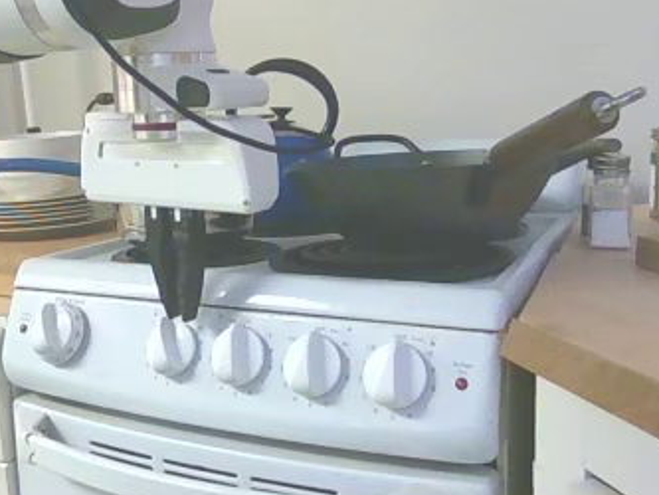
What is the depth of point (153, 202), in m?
0.658
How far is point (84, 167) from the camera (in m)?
0.705
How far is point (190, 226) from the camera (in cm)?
64.9
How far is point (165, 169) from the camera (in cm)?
64.2
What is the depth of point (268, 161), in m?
0.604
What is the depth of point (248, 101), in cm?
59.9
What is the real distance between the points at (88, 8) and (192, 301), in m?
0.267
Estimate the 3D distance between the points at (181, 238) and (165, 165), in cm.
6.2
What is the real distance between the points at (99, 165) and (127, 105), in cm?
9.0
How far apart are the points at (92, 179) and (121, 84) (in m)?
0.114
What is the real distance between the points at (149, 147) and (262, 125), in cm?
10.6
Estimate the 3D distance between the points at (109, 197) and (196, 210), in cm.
9.1
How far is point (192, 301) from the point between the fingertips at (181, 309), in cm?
1.4
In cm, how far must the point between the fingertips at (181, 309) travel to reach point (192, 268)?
4.2
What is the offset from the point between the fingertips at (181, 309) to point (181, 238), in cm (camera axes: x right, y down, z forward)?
0.3, -6.3, -2.7
